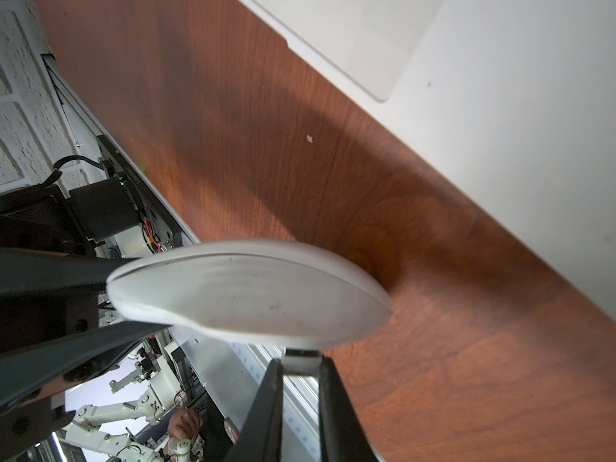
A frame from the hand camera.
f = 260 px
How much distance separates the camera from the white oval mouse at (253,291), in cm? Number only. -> 8
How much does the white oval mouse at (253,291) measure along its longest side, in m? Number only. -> 0.10
